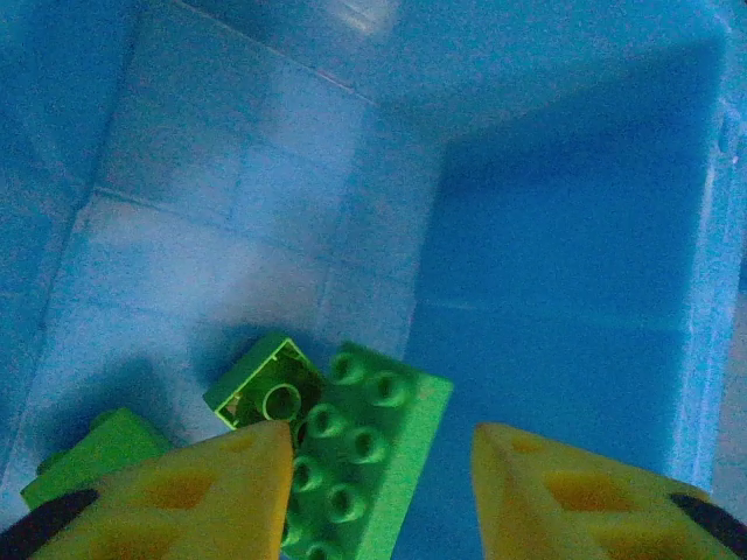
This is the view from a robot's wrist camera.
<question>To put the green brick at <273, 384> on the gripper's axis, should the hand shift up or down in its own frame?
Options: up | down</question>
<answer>down</answer>
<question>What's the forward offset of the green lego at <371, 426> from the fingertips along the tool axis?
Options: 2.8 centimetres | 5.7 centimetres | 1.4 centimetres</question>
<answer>2.8 centimetres</answer>
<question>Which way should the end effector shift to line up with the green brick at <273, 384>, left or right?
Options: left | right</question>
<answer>left</answer>
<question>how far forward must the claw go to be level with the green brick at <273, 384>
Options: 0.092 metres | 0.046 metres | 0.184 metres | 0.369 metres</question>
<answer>0.046 metres</answer>
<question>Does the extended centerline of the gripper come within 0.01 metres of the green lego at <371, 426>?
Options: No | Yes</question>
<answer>No</answer>
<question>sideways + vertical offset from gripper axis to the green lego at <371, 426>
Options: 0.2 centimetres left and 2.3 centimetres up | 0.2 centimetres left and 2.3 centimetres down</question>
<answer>0.2 centimetres left and 2.3 centimetres down</answer>
